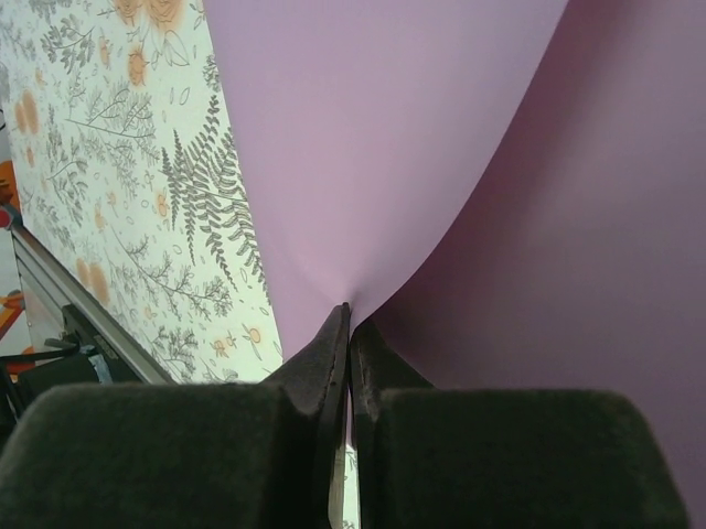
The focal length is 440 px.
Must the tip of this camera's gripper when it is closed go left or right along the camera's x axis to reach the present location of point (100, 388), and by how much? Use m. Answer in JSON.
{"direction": "left", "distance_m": 0.019}

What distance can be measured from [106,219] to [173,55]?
0.169 metres

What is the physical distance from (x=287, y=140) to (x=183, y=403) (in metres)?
0.157

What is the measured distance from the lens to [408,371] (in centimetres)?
9.0

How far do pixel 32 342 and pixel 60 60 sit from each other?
48.6cm

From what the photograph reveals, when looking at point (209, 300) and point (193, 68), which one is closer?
point (193, 68)

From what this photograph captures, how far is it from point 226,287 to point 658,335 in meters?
0.198

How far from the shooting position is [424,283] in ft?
0.494

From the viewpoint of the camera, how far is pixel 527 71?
0.370 ft

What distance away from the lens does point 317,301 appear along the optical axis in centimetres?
17.4

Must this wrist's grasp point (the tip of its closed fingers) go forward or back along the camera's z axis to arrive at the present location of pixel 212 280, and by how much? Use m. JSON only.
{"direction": "forward", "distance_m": 0.099}

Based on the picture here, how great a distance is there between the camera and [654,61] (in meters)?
0.095

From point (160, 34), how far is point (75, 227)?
0.242m

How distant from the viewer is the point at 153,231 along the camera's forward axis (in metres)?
0.286

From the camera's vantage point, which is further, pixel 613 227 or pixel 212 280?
pixel 212 280

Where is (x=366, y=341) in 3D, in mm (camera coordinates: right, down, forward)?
(3, 20, 109)

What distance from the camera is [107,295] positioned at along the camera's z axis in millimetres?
375

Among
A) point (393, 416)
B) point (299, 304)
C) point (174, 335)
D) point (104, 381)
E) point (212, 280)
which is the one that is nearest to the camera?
point (393, 416)

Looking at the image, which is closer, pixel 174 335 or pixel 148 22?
pixel 148 22

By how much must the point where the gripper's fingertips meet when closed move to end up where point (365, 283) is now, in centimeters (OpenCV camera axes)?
(0.5, -1.2, 0.7)

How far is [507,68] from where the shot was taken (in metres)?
0.115

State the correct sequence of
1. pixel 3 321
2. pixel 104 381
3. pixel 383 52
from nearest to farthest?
pixel 383 52, pixel 104 381, pixel 3 321

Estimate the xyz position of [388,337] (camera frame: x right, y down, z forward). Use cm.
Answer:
(1.3, 2.9, 16.7)

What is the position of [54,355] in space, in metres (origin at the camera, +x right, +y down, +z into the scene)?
(-0.276, 0.085, 0.394)

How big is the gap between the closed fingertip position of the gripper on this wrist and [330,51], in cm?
9.4

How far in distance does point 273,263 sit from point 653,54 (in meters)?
0.158

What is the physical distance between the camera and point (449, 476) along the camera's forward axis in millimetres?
30
